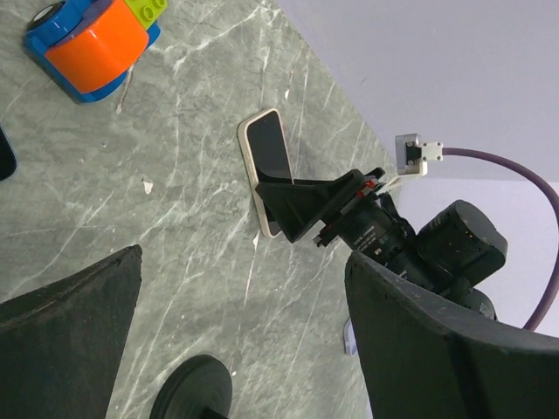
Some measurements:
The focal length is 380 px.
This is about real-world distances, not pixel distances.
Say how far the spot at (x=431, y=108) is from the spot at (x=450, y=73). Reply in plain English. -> Measured point to point, the spot at (x=431, y=108) and the spot at (x=450, y=73) are 114 millimetres apart.
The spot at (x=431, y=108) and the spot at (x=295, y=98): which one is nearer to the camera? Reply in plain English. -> Looking at the spot at (x=431, y=108) and the spot at (x=295, y=98), the camera sits closer to the spot at (x=295, y=98).
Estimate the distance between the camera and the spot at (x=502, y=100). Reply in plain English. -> The spot at (x=502, y=100) appears at a camera distance of 614 millimetres.
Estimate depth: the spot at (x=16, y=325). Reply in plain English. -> The depth of the spot at (x=16, y=325) is 71 millimetres.
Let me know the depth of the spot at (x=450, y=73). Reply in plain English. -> The spot at (x=450, y=73) is at a depth of 563 millimetres.
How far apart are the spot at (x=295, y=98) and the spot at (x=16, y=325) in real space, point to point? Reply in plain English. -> The vector from the spot at (x=295, y=98) to the spot at (x=16, y=325) has a length of 485 millimetres.
